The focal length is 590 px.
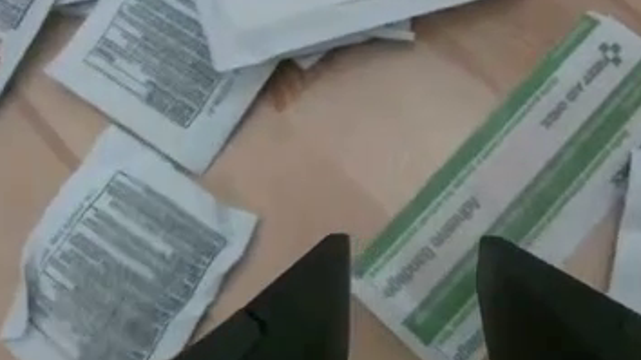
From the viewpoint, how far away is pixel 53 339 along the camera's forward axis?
0.452 feet

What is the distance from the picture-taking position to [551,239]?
123 millimetres

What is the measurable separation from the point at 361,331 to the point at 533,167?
2.04 inches

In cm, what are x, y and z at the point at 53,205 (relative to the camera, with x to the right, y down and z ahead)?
(-6.4, 0.6, 14.6)

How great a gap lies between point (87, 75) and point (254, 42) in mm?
45

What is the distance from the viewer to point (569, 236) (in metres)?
0.123

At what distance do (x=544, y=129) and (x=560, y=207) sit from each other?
1.8 cm

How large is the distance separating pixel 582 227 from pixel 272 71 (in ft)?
0.261

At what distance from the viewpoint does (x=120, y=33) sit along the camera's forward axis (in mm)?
151

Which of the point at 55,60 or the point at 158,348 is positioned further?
the point at 55,60

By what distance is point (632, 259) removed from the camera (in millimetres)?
119

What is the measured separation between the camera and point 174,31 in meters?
0.148

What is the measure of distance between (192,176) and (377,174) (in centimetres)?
4.4

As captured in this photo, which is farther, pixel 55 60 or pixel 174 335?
pixel 55 60

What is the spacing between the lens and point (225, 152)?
0.466ft

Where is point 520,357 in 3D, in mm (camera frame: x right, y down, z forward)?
(29, 26, 84)

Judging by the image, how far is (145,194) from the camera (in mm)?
143

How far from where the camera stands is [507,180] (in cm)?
12.7

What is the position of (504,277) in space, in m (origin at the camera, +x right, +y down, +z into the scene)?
(0.028, 0.015, 0.089)

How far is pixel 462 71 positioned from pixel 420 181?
2.8 centimetres
